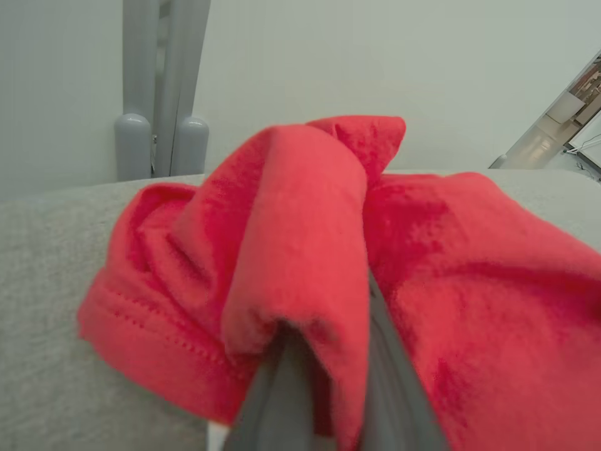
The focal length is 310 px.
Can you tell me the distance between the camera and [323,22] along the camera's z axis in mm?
391

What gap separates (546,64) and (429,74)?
373mm

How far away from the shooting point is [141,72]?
1.160ft

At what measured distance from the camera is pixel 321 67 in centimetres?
44.1

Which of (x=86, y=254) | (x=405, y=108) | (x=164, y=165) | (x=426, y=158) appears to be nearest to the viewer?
(x=86, y=254)

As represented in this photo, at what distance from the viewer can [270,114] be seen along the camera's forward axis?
0.467 meters

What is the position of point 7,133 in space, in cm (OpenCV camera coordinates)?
(-31.5, -9.9, 33.8)

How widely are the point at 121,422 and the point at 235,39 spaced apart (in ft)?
1.291

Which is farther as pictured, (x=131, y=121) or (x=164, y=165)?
(x=164, y=165)

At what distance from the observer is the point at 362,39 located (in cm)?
43.2

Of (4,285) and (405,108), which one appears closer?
(4,285)

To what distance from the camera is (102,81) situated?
34.3cm

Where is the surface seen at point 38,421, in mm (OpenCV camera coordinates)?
(-75, 56, 88)

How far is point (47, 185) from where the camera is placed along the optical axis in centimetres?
40.0

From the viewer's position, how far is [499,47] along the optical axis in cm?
55.3

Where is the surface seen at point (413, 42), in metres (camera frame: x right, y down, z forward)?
(0.180, -0.291, 0.468)

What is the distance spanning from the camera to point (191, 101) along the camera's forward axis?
39.9cm

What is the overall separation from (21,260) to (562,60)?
1004mm

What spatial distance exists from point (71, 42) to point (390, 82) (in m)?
0.438

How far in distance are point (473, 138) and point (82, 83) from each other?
0.811 metres

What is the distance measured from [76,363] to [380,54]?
51.4 cm

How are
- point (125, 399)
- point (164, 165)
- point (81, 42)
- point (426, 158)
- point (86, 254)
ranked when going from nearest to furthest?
point (125, 399) → point (86, 254) → point (81, 42) → point (164, 165) → point (426, 158)
